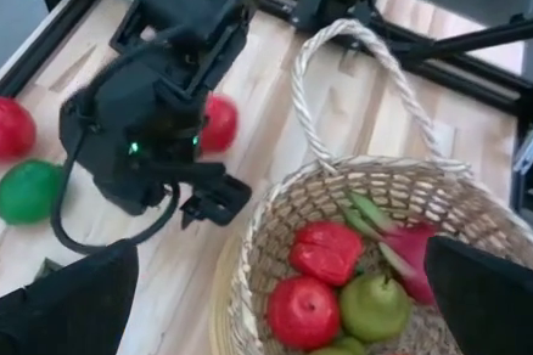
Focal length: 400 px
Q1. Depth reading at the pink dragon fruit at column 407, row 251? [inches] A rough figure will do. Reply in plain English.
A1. In camera coordinates, the pink dragon fruit at column 407, row 251 has a depth of 17 inches.

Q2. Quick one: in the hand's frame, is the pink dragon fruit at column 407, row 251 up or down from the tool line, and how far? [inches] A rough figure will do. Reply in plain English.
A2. The up/down move of the end effector in its own frame that lines it up with the pink dragon fruit at column 407, row 251 is 6 inches down.

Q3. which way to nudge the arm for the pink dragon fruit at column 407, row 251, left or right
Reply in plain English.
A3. Relative to the end effector, the pink dragon fruit at column 407, row 251 falls on the right.

